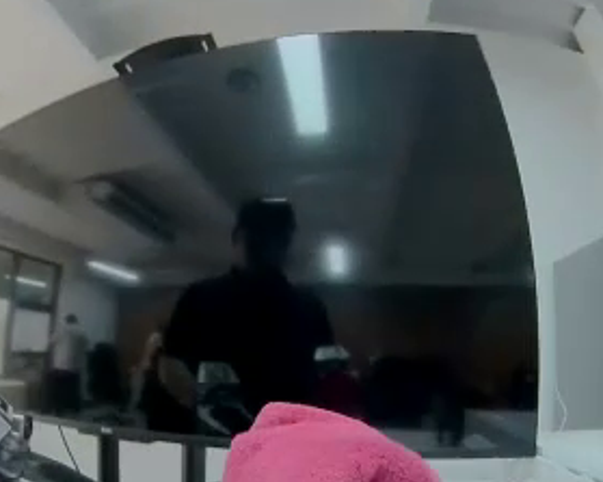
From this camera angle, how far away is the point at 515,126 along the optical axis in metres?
1.44

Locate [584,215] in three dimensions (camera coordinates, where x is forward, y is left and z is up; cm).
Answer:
(113.8, -114.2, 17.9)

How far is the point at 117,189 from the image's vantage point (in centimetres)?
54.7

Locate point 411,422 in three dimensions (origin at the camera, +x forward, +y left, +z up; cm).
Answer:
(34.5, -14.0, -21.5)

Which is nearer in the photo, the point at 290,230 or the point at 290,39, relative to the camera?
the point at 290,230

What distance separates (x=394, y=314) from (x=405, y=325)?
0.02 meters

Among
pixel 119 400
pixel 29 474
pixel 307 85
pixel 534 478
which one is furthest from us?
pixel 307 85

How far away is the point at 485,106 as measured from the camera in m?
0.51

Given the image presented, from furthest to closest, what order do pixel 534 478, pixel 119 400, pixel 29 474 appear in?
pixel 119 400
pixel 534 478
pixel 29 474

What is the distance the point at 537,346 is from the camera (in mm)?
360

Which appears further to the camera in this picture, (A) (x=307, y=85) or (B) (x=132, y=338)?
(A) (x=307, y=85)

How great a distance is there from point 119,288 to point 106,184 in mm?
207

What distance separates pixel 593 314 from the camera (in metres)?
0.81

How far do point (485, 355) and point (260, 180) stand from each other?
1.311ft

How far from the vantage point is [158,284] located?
46.5 cm

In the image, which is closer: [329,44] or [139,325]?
[139,325]

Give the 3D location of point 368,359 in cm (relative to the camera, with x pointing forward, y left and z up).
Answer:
(38.3, -8.5, -14.5)

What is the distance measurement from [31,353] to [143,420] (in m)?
0.28

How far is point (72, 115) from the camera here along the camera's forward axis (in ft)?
2.16

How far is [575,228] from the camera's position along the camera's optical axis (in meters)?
1.12

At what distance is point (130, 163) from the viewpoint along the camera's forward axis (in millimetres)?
565

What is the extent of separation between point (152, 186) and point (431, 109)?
464 millimetres

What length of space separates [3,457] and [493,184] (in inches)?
24.34
